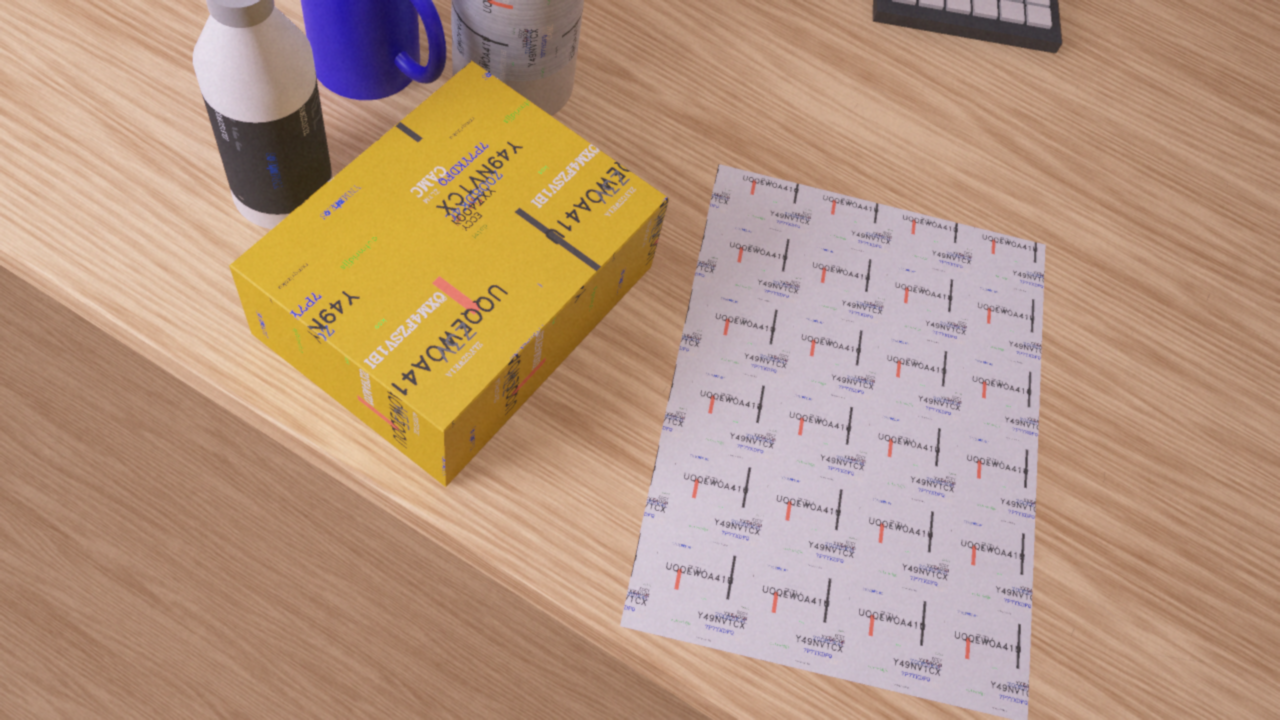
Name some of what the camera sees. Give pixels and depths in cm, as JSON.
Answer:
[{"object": "box", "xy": [451, 268], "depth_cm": 58.3}]

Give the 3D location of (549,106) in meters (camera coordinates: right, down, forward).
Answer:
(-0.055, -0.155, 0.715)

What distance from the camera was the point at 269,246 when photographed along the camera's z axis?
575 mm

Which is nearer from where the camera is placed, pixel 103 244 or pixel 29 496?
pixel 103 244

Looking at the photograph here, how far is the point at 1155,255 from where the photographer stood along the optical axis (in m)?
0.737

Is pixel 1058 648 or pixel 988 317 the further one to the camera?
pixel 988 317

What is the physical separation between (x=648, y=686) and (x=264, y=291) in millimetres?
993

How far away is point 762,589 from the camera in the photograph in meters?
0.601

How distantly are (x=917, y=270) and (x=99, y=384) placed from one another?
1.197 metres

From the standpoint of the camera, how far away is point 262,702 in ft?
4.489

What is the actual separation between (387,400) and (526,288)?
0.088 meters

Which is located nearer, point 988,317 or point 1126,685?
point 1126,685

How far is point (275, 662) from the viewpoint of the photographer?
1391mm

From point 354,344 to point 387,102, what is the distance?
0.218 m

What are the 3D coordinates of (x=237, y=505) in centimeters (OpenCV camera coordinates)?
(-50.7, 18.3, 147.3)

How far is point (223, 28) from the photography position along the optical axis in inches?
21.46

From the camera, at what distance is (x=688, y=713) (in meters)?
1.427

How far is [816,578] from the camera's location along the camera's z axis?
0.607 meters
